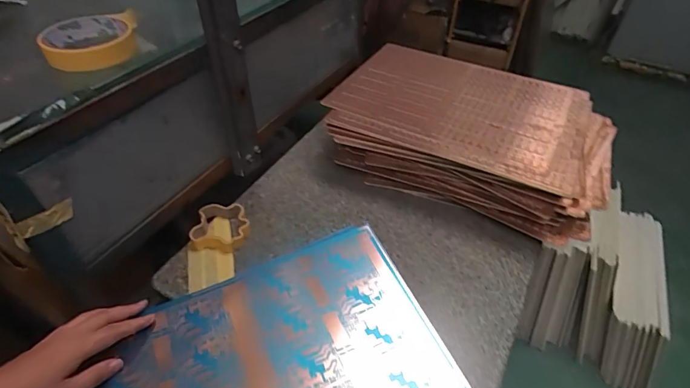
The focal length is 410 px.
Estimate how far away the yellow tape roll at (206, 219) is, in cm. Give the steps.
Edges: (189, 231), (248, 231)
Actual size: about 8.2 cm
Apparent size = 248 - 189 = 59 px
Depth = focal length * actual size / apparent size = 410 * 8.2 / 59 = 57.0 cm
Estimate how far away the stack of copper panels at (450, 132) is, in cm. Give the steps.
Edges: (328, 93), (611, 186)
Actual size: about 47.1 cm
Apparent size = sqrt((611 - 328)^2 + (186 - 93)^2) = 298 px
Depth = focal length * actual size / apparent size = 410 * 47.1 / 298 = 64.8 cm
